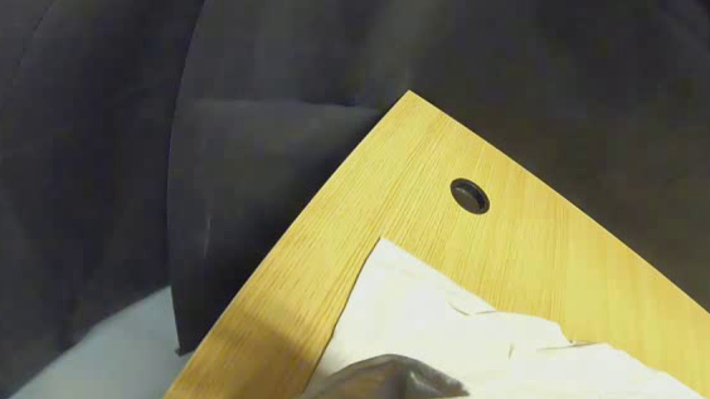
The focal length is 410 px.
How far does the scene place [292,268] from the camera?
32.8cm

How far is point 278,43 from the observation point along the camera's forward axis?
458mm

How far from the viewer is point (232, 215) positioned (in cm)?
62.7

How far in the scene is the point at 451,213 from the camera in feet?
1.510

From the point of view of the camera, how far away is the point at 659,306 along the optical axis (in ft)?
1.683

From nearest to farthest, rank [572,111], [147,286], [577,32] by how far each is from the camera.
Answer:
1. [577,32]
2. [572,111]
3. [147,286]

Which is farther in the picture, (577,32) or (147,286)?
(147,286)

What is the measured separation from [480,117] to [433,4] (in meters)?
0.214

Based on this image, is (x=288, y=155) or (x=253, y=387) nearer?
(x=253, y=387)

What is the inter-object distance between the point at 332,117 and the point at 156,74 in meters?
0.271

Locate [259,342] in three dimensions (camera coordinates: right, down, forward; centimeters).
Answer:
(-7.3, 11.7, 27.4)

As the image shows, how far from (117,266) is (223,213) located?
245mm

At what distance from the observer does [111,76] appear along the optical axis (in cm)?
35.8

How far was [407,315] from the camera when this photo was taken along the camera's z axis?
333 mm

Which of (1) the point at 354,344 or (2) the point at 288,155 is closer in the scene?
(1) the point at 354,344

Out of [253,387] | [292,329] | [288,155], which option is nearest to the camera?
[253,387]

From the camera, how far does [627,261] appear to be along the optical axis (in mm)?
563

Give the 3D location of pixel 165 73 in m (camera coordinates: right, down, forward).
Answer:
(-0.225, -0.165, 0.413)

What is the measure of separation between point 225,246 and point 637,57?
0.694 m

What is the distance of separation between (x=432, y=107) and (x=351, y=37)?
0.645 feet

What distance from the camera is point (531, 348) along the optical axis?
346mm

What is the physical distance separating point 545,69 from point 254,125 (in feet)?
1.319

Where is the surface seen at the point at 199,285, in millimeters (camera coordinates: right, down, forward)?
(-297, 176, 702)
